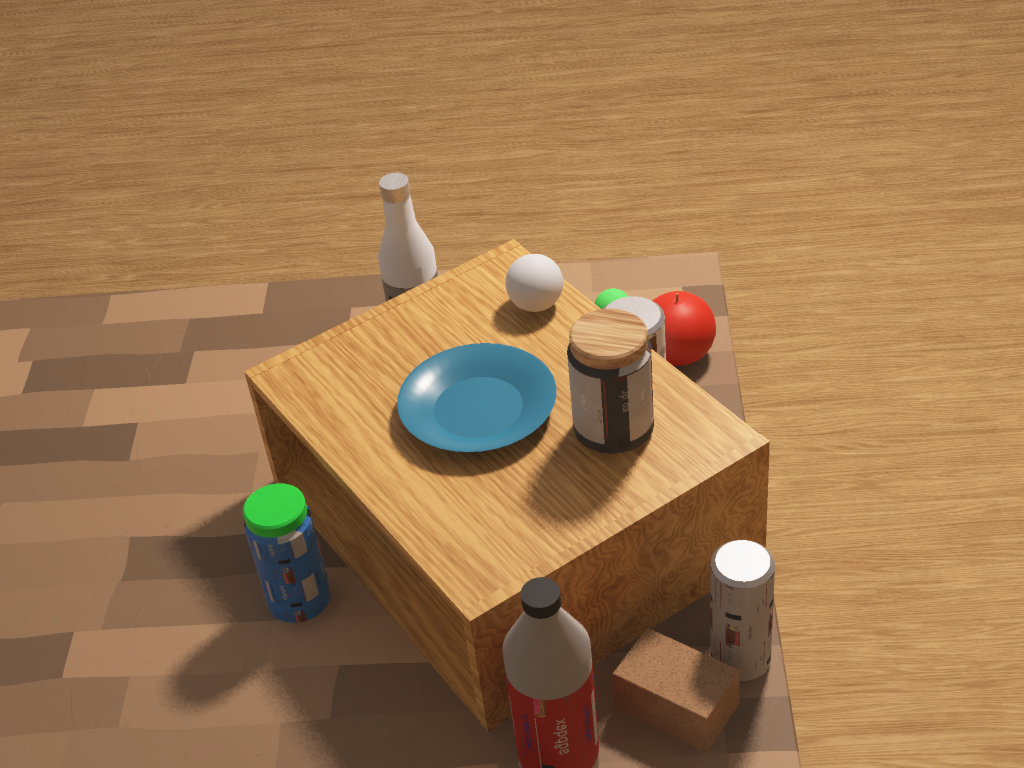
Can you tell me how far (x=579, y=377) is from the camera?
4.251 feet

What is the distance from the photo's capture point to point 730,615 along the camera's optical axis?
50.33 inches

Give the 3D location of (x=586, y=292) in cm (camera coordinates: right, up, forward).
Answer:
(8.6, 10.6, 176.1)

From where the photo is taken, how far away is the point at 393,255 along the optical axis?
5.216 feet

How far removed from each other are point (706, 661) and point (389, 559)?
0.34m

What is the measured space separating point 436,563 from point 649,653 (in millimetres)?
203

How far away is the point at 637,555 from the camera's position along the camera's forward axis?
1.31m

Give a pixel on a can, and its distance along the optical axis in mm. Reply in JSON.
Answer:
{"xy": [742, 607], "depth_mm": 1267}

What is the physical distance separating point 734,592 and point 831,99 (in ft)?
7.38

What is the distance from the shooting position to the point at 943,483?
2440mm

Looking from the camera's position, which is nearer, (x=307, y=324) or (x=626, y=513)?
(x=626, y=513)

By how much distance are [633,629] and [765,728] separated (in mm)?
149

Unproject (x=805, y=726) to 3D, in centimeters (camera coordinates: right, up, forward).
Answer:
(41.0, -47.8, 212.5)

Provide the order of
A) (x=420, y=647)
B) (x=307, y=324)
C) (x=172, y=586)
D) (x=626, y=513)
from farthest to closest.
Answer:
(x=307, y=324) → (x=172, y=586) → (x=420, y=647) → (x=626, y=513)

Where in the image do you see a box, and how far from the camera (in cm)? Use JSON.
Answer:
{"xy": [676, 689], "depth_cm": 128.0}

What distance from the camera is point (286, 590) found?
1.39 metres

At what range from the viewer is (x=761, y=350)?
8.907 feet

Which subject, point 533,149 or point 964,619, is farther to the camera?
point 533,149

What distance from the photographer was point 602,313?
131.2cm
